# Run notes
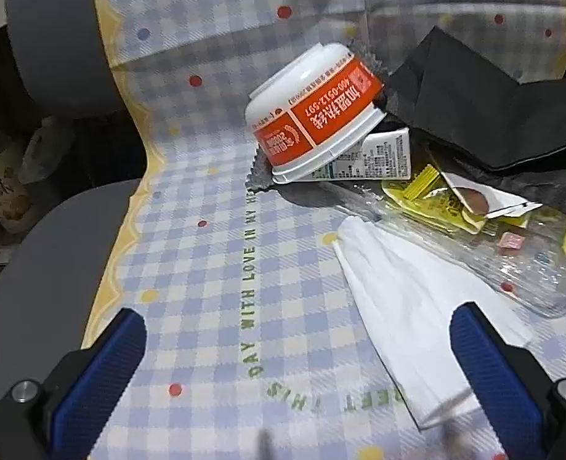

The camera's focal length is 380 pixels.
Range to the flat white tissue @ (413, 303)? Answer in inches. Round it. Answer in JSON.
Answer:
{"estimate_in": 9}
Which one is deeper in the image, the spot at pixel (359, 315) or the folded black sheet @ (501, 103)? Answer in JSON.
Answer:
{"estimate": "folded black sheet @ (501, 103)"}
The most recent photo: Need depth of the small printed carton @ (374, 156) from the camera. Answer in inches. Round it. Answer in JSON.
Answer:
{"estimate_in": 11}
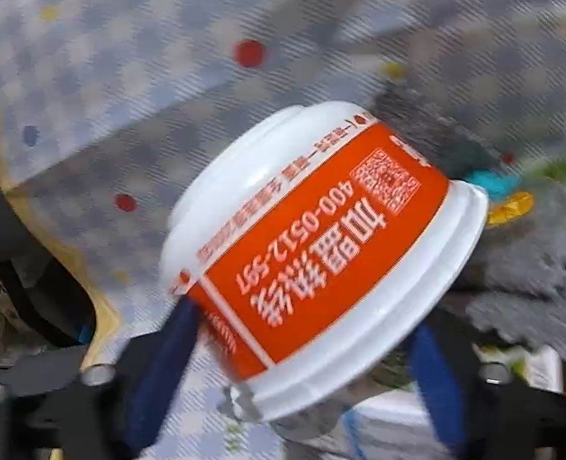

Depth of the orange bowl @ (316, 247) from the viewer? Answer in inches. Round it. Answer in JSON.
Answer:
{"estimate_in": 4}
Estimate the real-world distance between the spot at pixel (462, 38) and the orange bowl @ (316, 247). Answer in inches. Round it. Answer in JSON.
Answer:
{"estimate_in": 6}
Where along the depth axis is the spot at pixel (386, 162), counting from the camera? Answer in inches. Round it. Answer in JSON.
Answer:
{"estimate_in": 4}
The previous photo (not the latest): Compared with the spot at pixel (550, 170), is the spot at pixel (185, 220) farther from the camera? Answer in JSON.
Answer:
{"estimate": true}
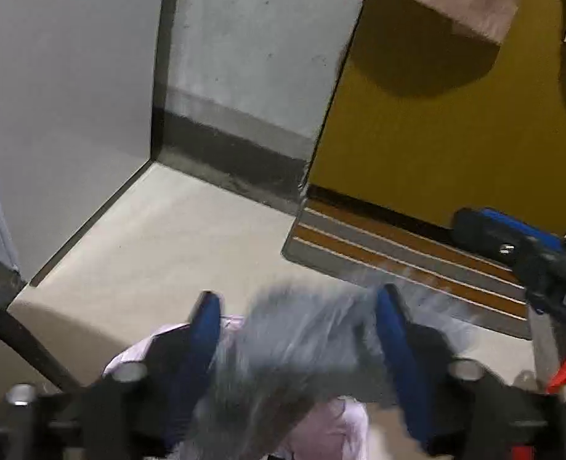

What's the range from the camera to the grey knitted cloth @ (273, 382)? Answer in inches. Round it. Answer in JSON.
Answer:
{"estimate_in": 5}
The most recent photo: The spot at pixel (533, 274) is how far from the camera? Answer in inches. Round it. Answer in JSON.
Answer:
{"estimate_in": 5}
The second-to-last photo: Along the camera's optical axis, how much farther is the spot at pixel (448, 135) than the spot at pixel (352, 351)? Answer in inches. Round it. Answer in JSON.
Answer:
{"estimate_in": 4}
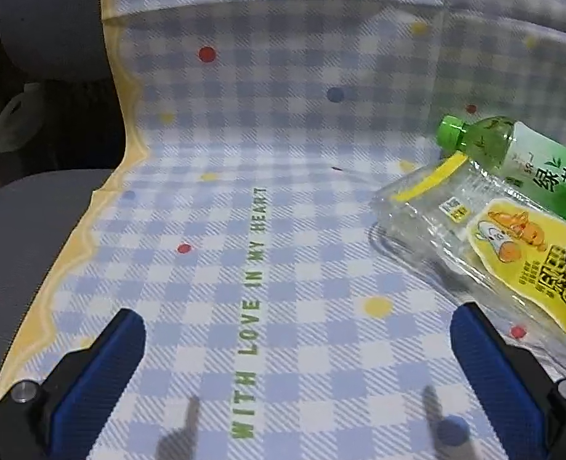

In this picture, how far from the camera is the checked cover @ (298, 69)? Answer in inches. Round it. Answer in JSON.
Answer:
{"estimate_in": 12}
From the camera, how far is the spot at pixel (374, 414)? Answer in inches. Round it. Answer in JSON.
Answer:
{"estimate_in": 6}
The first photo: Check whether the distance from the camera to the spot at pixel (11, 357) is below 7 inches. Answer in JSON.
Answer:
{"estimate": false}
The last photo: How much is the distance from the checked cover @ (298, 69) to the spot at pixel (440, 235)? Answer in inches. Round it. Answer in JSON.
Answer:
{"estimate_in": 7}
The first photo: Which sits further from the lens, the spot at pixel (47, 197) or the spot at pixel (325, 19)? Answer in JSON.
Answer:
{"estimate": "spot at pixel (47, 197)"}
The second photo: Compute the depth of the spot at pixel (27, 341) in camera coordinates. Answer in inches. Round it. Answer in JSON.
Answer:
{"estimate_in": 33}
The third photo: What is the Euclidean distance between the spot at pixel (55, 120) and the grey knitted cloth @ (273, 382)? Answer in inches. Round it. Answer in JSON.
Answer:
{"estimate_in": 25}
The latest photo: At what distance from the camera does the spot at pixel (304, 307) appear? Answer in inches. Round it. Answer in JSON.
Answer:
{"estimate_in": 8}
